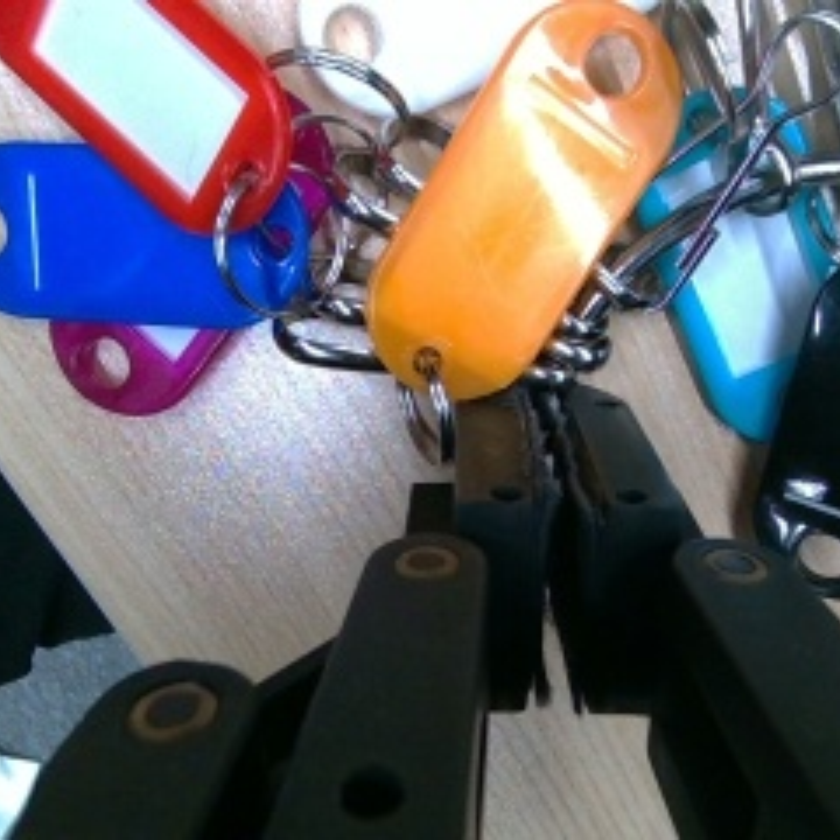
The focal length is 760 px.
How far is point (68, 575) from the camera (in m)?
0.172
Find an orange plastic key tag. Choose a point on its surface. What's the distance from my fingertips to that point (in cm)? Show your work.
Where the fingertips would meet: pixel (530, 478), depth ≈ 11.2 cm
Orange plastic key tag: pixel (526, 194), depth ≈ 9.1 cm
Forward = object depth − fingertip depth = 9.1 − 11.2 = -2.1 cm
Right of the fingertips ≈ -0.2 cm
Down from the fingertips ≈ -3.5 cm
Straight-line distance = √(forward² + right² + down²) = √((-2.1)² + (-0.2)² + (-3.5)²) = 4.1 cm
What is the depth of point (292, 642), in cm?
11.8
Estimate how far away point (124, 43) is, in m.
0.088
